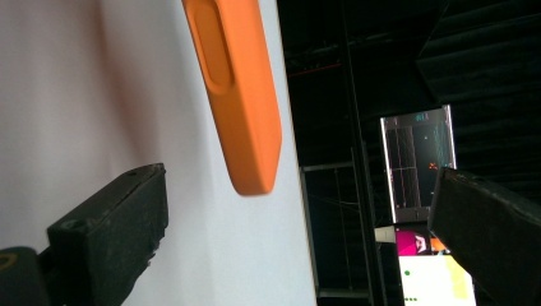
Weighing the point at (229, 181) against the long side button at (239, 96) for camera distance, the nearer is the long side button at (239, 96).
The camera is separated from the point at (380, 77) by 1.44 m.
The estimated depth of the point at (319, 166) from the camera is 1.57 m.
